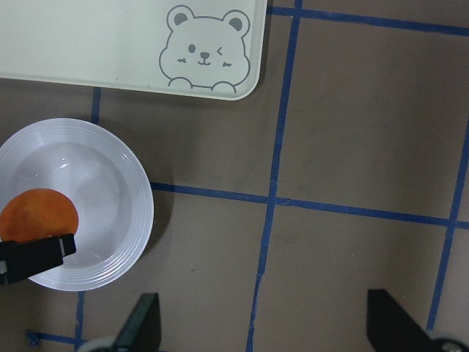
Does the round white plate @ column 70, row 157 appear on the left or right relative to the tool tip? left
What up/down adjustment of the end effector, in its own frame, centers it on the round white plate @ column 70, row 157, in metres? 0.050 metres up
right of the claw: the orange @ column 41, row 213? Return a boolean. false
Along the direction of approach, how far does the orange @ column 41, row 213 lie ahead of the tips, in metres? ~0.200 metres
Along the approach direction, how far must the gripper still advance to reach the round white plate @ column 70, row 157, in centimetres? ~28.7 centimetres
